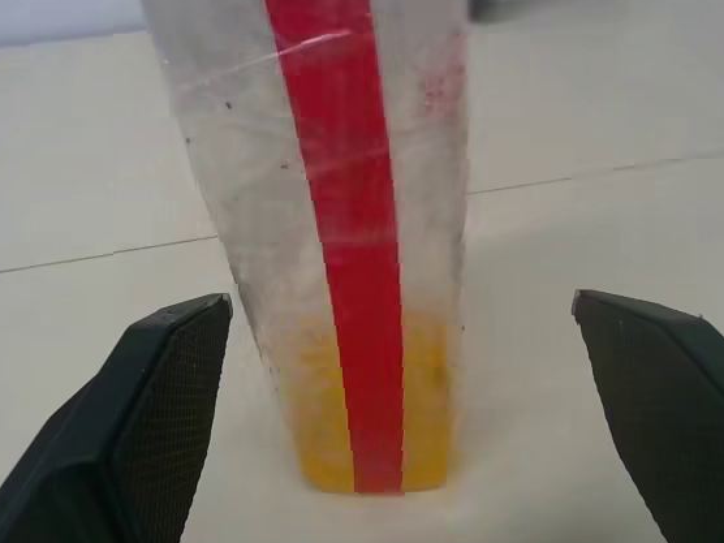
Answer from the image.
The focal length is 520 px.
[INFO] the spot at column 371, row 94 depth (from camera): 7.5 cm
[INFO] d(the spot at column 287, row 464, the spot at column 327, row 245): 7.4 cm
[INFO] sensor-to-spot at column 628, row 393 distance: 8.2 cm
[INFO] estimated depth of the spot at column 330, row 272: 9.1 cm
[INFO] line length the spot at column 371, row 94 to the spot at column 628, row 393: 6.2 cm
